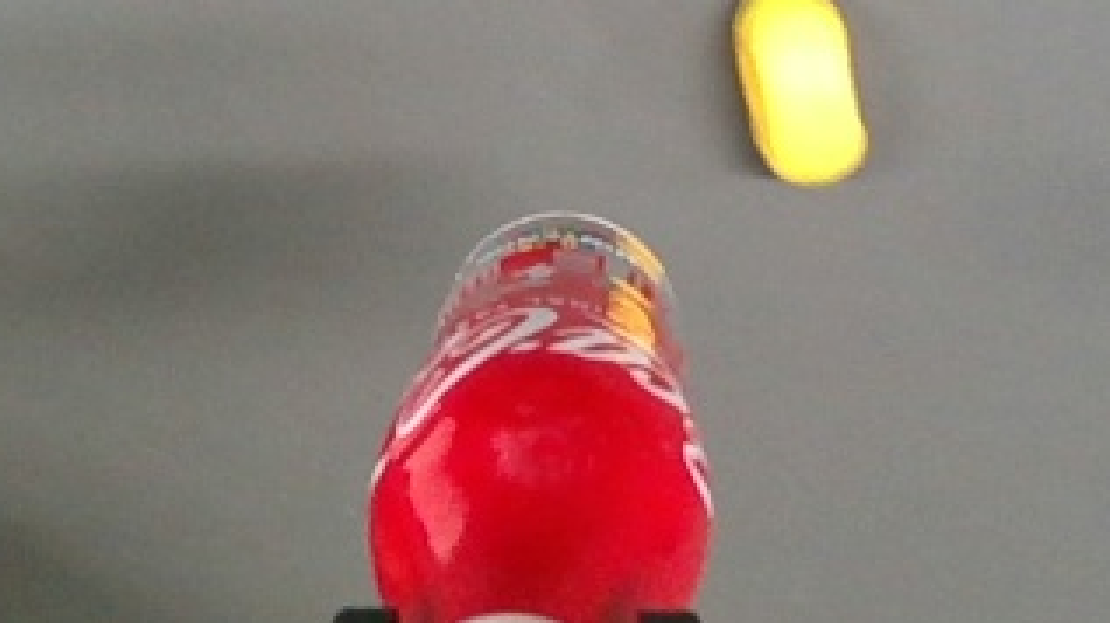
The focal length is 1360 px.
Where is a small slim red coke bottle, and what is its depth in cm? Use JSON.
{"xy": [540, 484], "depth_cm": 17.7}
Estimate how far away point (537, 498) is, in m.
0.17
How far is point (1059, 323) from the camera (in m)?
0.63
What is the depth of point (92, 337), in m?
0.60
